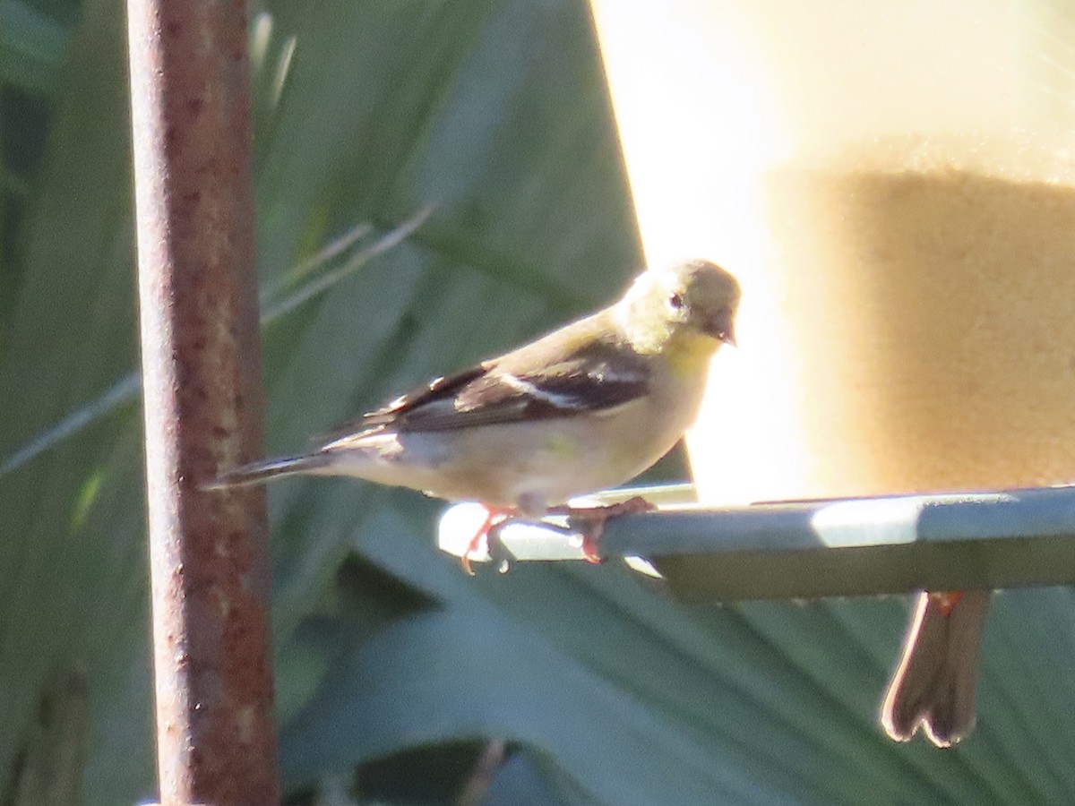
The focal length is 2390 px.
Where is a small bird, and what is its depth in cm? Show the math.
Position in the image: (547, 407)
Edge pixels: (208, 488), (732, 333)
Apparent size = sqrt((732 - 208)**2 + (488 - 333)**2) = 546 px
Real size ~ 11.5 cm
Depth = focal length * real size / apparent size = 2390 * 11.5 / 546 = 50.3 cm
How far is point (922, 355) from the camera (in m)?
0.426
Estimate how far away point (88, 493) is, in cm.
49.7
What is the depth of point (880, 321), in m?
0.429
